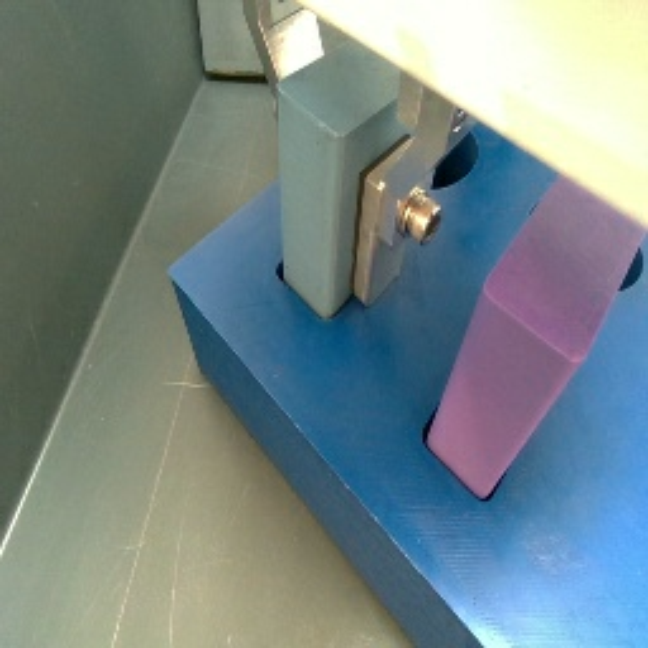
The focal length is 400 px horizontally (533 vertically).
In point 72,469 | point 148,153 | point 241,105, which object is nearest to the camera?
point 72,469

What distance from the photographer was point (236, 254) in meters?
0.163

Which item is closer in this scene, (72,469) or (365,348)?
(365,348)

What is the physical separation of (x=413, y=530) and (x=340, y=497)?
25mm

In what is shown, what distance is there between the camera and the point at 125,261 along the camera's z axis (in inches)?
8.81

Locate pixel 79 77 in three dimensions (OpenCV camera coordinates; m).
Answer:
(-0.123, -0.097, 0.204)

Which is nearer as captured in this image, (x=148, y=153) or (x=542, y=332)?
(x=542, y=332)

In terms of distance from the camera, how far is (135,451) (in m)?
0.169

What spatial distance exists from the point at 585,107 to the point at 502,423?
5.9 cm

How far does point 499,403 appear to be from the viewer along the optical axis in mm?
97

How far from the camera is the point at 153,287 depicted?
0.703 ft

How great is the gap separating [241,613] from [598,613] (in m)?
0.109

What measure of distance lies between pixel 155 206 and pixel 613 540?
0.251 metres

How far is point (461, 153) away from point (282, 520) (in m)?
0.162

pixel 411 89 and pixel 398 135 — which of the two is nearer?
pixel 411 89

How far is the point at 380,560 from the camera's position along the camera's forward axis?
126mm

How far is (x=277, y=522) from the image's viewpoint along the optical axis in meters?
0.155

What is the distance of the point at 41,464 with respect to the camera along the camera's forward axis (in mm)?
167

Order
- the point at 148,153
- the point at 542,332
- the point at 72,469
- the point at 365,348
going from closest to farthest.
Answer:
the point at 542,332, the point at 365,348, the point at 72,469, the point at 148,153

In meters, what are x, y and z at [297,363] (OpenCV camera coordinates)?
(-0.007, 0.010, 0.140)

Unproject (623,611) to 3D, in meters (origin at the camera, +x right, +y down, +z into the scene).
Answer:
(0.079, 0.055, 0.101)

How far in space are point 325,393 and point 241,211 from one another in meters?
0.078

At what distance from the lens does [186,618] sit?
13.9cm
